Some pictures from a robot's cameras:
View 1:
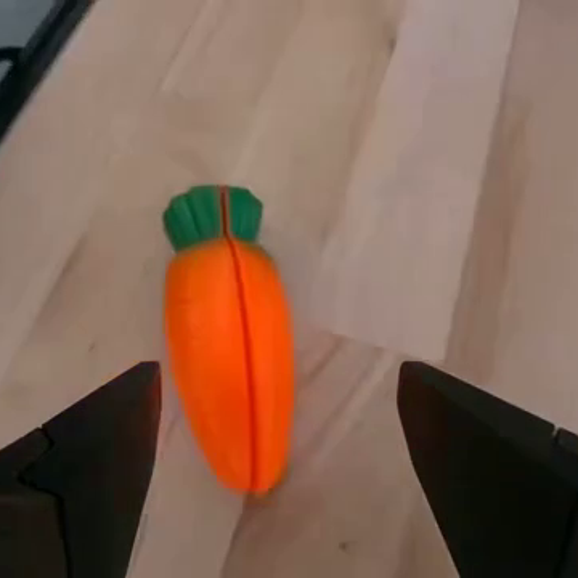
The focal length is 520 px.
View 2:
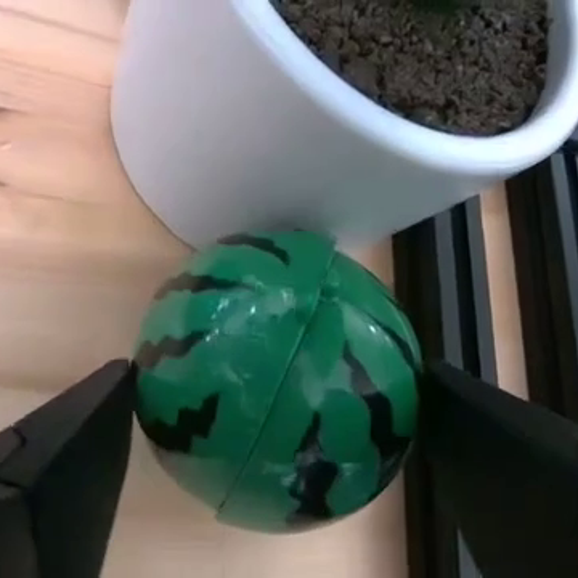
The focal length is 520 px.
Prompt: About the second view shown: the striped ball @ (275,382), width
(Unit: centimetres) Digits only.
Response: 5.7

